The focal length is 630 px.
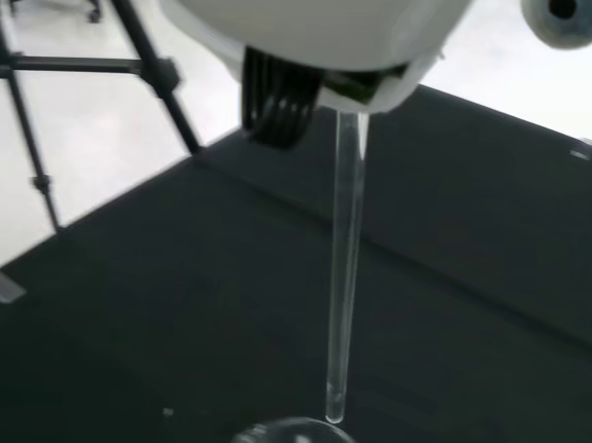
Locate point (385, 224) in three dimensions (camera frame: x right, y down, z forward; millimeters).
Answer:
(91, 3, 639)

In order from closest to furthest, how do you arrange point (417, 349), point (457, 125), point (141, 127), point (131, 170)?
point (417, 349)
point (457, 125)
point (131, 170)
point (141, 127)

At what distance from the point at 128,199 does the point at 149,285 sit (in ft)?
0.419

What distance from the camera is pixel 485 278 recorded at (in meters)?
0.585

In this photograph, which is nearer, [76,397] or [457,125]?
[76,397]

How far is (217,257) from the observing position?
0.585 metres

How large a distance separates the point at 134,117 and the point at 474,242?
5.759ft

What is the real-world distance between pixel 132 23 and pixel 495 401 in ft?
1.645

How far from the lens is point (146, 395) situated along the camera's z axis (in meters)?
0.466

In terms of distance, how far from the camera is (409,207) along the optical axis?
26.15 inches

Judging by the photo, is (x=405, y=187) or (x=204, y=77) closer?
(x=405, y=187)

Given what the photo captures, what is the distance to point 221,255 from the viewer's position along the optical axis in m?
0.588

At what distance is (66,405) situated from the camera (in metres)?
0.456

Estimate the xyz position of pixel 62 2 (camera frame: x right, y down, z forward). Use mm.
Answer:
(-1062, -1000, 2920)

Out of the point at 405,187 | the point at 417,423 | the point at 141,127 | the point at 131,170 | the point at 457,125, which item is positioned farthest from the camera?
the point at 141,127

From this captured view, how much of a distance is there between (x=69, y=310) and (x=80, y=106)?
1.841 metres

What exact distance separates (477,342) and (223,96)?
2027 millimetres

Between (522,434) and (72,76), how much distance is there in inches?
89.50

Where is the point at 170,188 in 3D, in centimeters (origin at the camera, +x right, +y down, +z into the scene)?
(-13.2, -3.5, 66.3)

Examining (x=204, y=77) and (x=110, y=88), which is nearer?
(x=110, y=88)

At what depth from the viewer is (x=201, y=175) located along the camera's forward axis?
0.686 metres

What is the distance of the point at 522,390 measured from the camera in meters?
0.488

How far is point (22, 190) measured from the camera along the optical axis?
1.830 metres
